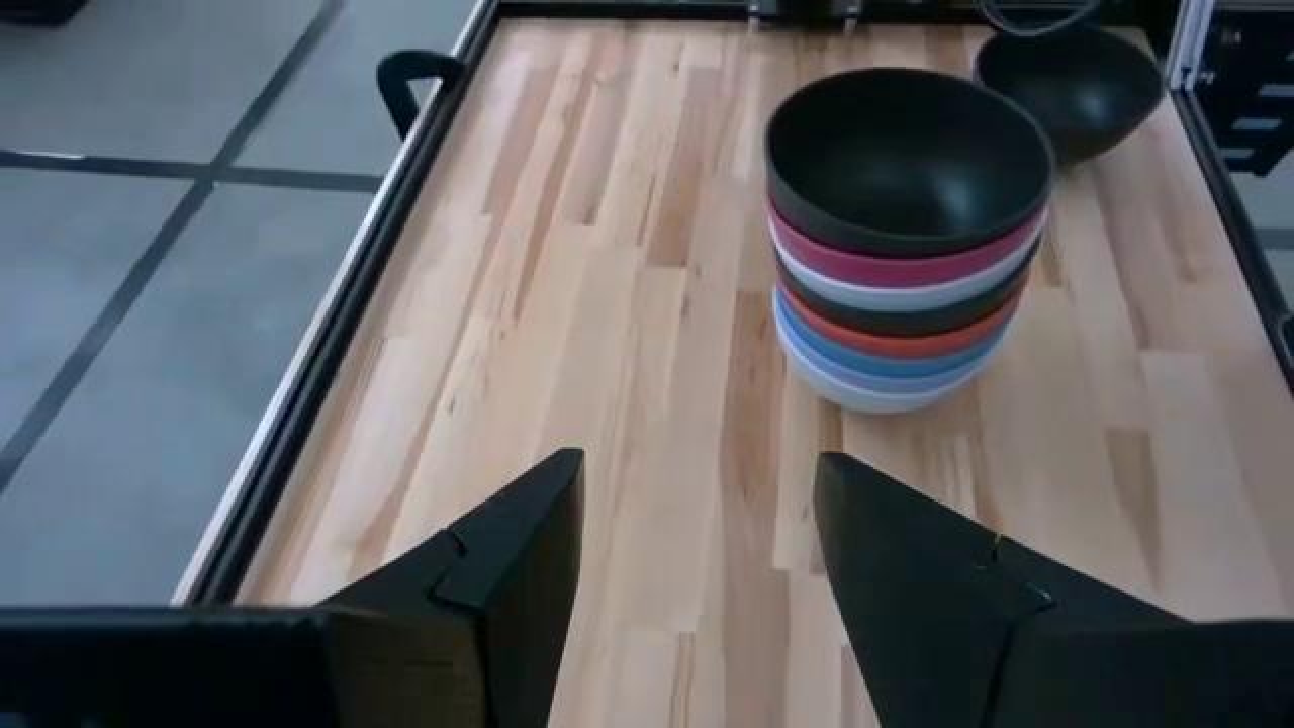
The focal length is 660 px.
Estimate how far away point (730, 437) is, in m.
0.484
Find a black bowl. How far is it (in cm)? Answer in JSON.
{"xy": [904, 152], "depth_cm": 40.9}
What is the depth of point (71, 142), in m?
2.202
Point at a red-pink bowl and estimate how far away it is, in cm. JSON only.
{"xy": [846, 265], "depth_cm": 33.5}
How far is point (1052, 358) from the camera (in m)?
0.499
